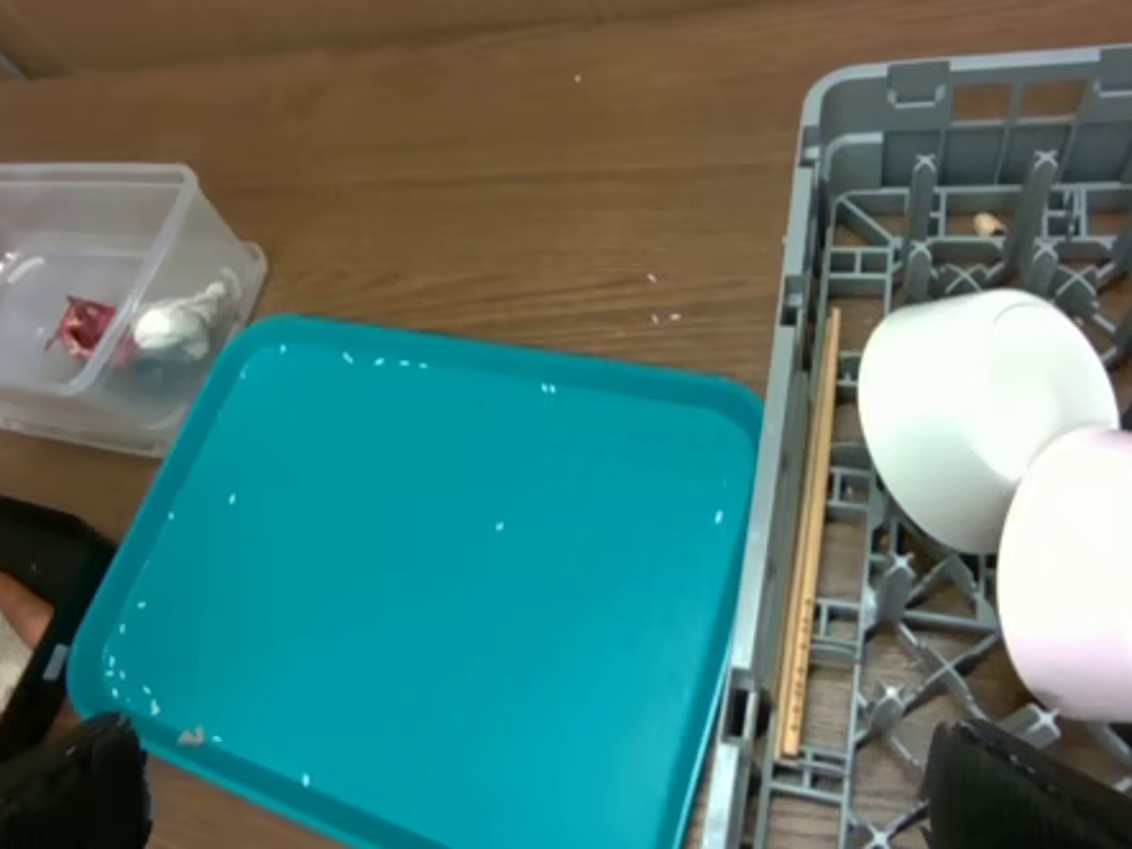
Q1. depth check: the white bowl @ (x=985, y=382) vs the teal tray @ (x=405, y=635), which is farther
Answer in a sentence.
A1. From the camera's viewpoint, the farther of the white bowl @ (x=985, y=382) and the teal tray @ (x=405, y=635) is the teal tray.

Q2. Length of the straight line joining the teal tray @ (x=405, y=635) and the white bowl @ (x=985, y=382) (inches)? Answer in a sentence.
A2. The segment joining the teal tray @ (x=405, y=635) and the white bowl @ (x=985, y=382) has a length of 13.0 in.

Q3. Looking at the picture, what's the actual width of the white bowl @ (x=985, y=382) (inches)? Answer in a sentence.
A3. The white bowl @ (x=985, y=382) is roughly 4.1 in across.

